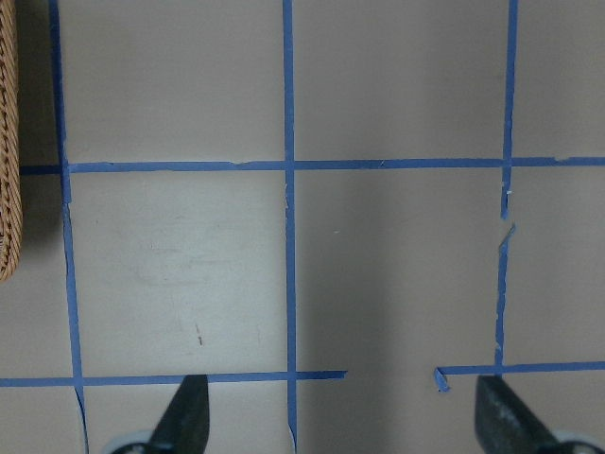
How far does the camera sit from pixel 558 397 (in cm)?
52.0

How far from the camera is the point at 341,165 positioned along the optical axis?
47.8 cm

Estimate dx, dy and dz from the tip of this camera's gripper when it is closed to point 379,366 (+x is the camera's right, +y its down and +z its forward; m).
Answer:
(0.074, 0.101, 0.346)

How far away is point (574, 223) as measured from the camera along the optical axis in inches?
19.56

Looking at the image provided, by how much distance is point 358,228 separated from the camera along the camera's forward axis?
1.598ft

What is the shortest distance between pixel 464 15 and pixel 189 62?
0.295 meters

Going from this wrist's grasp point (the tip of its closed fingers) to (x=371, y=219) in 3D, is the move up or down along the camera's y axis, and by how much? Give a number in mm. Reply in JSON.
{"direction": "up", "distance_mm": 67}

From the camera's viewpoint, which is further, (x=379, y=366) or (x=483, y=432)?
(x=379, y=366)

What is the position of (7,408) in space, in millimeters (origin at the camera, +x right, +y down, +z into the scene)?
(-337, 203, 493)

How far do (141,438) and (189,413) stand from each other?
0.453m

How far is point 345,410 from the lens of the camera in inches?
20.09

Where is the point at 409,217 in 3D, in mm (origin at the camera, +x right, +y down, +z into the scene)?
(117, -13, 488)

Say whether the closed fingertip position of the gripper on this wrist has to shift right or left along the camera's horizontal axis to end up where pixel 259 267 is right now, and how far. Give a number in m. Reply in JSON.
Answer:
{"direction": "left", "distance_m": 0.063}

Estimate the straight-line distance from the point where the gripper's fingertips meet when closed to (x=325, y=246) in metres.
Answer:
0.330

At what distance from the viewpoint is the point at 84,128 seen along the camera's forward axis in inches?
18.20

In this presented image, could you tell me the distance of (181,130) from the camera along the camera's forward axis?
46.7 centimetres

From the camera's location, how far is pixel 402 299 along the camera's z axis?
1.634 ft

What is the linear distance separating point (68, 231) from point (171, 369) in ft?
0.622

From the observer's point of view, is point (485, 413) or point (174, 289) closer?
point (485, 413)

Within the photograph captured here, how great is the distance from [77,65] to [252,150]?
0.659 feet

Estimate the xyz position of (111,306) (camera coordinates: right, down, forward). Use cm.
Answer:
(-21.5, 8.6, 48.5)

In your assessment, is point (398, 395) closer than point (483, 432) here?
No

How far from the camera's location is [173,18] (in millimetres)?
453

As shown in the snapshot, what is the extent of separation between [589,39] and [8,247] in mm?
633

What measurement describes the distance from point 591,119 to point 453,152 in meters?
0.159
